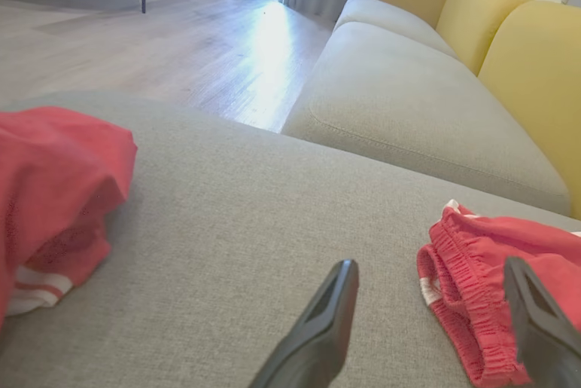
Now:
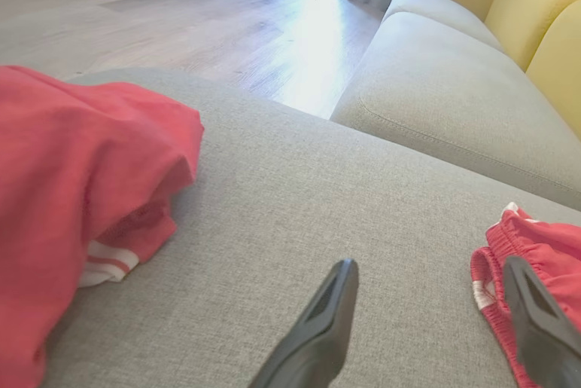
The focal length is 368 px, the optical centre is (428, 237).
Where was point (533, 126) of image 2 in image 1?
[484, 127]
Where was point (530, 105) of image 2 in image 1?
[481, 107]
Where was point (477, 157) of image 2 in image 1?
[430, 160]
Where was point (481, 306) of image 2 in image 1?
[428, 301]
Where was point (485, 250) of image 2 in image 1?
[429, 247]
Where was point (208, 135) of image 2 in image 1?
[145, 155]
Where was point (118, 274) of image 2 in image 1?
[51, 299]
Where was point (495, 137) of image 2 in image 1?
[447, 140]
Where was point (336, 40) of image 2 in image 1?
[287, 52]
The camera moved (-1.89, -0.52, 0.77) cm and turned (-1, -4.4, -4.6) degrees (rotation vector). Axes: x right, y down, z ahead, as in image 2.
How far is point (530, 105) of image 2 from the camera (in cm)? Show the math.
In image 1: (481, 107)
Lens distortion: small
Corrected for the turn = (481, 107) rotated by (1, 4.4, 4.6) degrees = (521, 104)
Parallax in x = 521 - 530 = -9 px, too small to triangulate
Estimated depth ≈ 86.9 cm
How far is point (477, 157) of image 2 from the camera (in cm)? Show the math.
In image 1: (430, 160)
Lens distortion: small
Corrected for the turn = (430, 160) rotated by (1, 4.4, 4.6) degrees = (465, 155)
Parallax in x = 465 - 477 = -12 px
Pixels from centre = 465 - 428 = 37 px
Depth = (focal length * move right - pixels from centre * move ahead) / parallax = (368 * (-1.89) - 37 * 0.77) / (-12) = (-695.52 - 28.49) / (-12) = -724.01 / (-12) = 60.3 cm
